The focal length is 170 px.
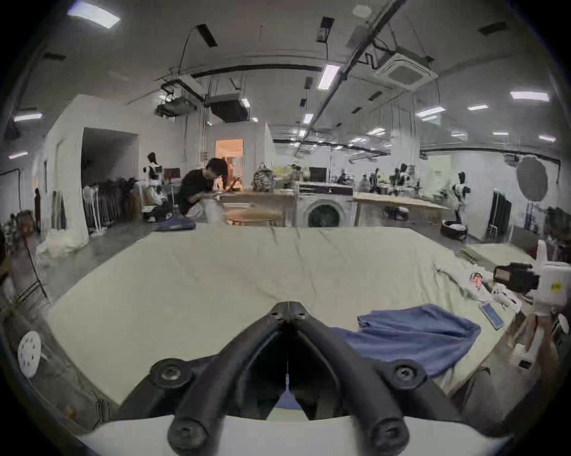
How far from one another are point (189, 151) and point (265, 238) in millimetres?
6106

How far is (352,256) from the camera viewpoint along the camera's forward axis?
754 millimetres

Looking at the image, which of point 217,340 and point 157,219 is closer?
point 217,340

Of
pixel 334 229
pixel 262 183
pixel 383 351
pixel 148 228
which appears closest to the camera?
pixel 383 351

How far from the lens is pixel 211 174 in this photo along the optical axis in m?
1.646

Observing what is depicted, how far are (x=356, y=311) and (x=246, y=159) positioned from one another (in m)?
6.605

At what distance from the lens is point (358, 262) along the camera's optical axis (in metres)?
0.702

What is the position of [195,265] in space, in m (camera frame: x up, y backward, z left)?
(-0.149, -0.603, 0.357)

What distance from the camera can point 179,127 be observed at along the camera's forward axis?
15.623ft

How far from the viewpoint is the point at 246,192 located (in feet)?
5.828

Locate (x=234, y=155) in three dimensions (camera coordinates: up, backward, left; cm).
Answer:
(287.2, -605.9, 202.1)

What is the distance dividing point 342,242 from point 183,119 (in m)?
6.990

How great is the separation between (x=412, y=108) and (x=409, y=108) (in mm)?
123

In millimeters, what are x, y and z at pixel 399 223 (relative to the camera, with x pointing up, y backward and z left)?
(133, -3798, -2977)

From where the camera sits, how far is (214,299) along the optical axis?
45.0 cm

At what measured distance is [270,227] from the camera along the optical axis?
1135 millimetres

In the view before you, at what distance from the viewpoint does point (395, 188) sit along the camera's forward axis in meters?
3.964

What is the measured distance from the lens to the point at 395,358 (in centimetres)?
26.1

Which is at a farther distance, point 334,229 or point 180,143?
point 180,143

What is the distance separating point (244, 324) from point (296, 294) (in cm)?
19.4

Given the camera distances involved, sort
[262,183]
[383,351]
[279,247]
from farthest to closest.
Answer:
[262,183] → [279,247] → [383,351]

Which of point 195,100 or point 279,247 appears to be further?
point 195,100

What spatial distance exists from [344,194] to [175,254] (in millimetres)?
1563
